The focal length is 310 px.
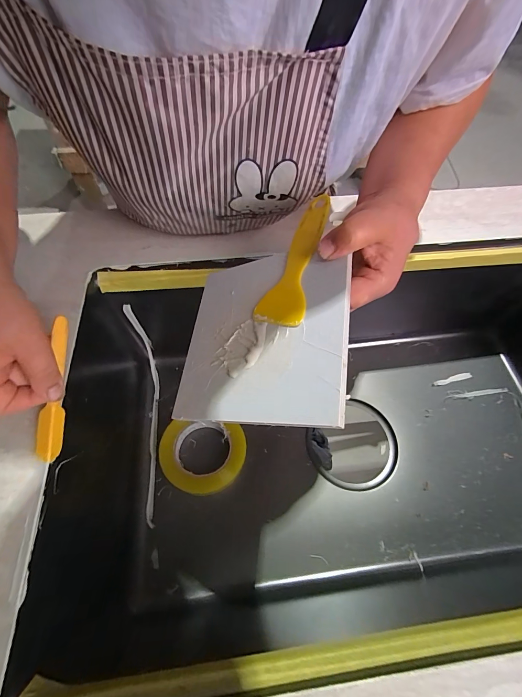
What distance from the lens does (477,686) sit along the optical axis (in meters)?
0.202

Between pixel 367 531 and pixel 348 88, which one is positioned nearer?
pixel 348 88

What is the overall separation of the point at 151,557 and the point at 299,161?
1.565ft

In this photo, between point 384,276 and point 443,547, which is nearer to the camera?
point 384,276

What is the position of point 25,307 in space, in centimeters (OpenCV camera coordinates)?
(-18.5, -3.2, 24.5)

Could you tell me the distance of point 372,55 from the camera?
197 millimetres

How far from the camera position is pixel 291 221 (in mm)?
402

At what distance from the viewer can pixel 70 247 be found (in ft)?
1.295

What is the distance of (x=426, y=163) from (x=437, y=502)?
0.435 m

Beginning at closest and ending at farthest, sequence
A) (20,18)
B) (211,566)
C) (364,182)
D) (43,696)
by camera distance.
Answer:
(20,18)
(43,696)
(364,182)
(211,566)

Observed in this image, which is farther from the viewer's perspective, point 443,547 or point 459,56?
point 443,547

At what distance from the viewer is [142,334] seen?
481 mm

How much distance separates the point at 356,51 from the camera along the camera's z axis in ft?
0.649

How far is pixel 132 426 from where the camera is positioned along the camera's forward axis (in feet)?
1.537

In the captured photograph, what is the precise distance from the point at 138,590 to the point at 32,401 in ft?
0.903

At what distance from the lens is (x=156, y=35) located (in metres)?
0.180

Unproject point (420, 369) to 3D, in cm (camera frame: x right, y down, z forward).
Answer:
(28.2, 3.8, 55.2)

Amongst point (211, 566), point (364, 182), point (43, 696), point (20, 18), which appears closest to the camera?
point (20, 18)

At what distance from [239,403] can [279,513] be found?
0.919ft

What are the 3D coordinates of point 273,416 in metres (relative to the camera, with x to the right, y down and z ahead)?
(0.009, 0.048, 0.219)

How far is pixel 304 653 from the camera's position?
224 millimetres

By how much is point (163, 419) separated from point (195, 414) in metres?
0.267

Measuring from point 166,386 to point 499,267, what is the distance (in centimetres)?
54.2
